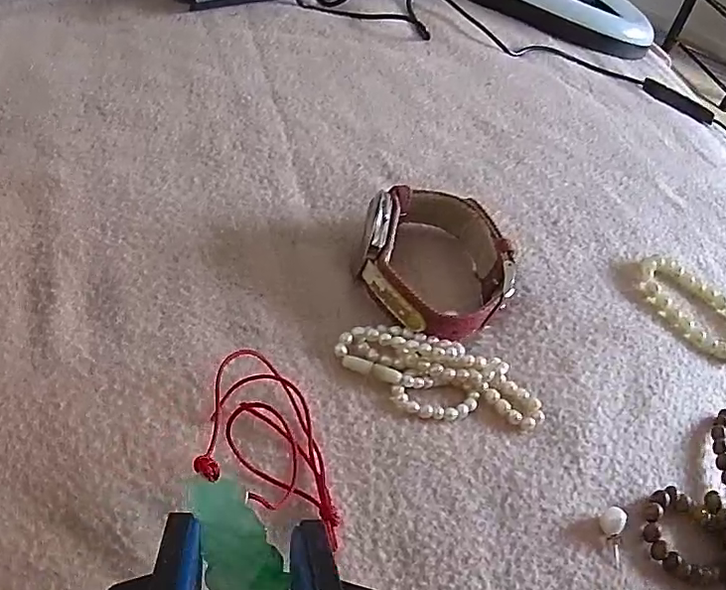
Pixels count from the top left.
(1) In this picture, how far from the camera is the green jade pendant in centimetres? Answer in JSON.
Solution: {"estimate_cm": 10.5}
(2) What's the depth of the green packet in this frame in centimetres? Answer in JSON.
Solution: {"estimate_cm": null}
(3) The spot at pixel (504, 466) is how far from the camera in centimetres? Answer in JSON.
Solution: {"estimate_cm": 18.0}
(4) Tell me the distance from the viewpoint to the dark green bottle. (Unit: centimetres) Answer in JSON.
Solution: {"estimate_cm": null}
